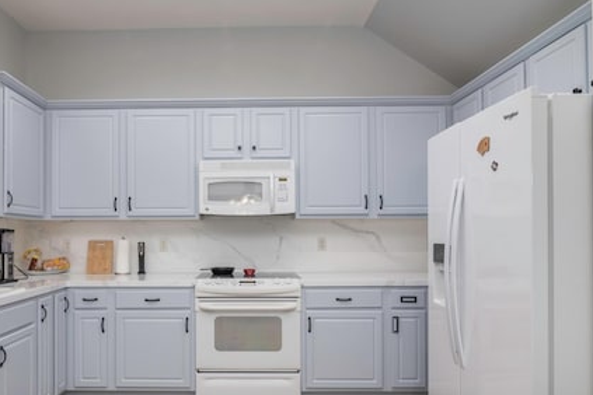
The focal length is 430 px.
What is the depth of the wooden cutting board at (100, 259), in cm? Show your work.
Opposite edges: (100, 239), (100, 275)
Actual size ~ 31.2 cm
Apparent size = 275 - 239 = 36 px
Distance = focal length * actual size / apparent size = 430 * 31.2 / 36 = 372.7 cm
